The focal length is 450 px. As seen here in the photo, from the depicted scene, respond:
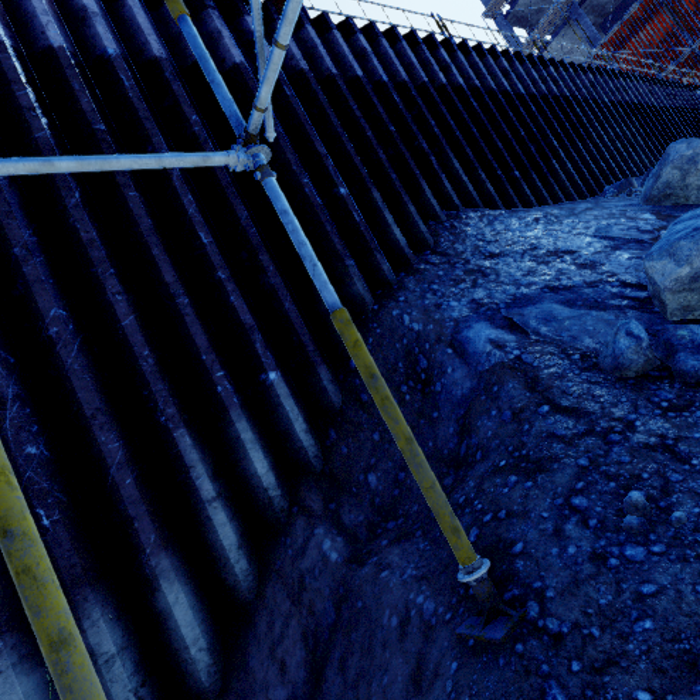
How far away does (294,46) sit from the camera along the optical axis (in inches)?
266

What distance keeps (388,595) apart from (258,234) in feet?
12.8

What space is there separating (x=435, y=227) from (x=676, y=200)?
3.45 metres

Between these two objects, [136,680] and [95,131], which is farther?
[95,131]

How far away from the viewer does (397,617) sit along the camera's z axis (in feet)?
8.65

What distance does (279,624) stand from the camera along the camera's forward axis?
11.1 feet

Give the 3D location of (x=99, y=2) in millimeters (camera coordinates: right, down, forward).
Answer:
(-2842, -3991, 5662)

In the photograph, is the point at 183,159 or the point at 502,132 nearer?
the point at 183,159

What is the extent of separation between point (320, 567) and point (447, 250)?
14.1 feet

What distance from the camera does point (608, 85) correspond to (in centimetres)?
1250

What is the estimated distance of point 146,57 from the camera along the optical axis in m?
5.57

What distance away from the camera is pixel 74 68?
4.99 m

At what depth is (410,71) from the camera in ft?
26.5

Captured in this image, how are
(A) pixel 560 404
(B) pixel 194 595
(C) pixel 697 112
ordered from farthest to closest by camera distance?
(C) pixel 697 112
(B) pixel 194 595
(A) pixel 560 404

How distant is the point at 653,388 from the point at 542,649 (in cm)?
191

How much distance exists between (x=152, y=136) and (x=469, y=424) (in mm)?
4407

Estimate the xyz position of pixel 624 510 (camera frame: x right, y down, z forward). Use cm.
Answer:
(139, 81, 214)

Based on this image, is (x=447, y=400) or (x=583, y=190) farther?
(x=583, y=190)

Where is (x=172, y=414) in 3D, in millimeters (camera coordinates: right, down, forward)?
(-1491, 559, 3986)

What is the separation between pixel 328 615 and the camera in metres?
3.21

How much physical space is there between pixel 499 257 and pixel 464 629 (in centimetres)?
446

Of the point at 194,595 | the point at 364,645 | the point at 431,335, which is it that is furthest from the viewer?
the point at 431,335

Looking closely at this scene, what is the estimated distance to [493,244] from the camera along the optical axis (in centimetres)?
589
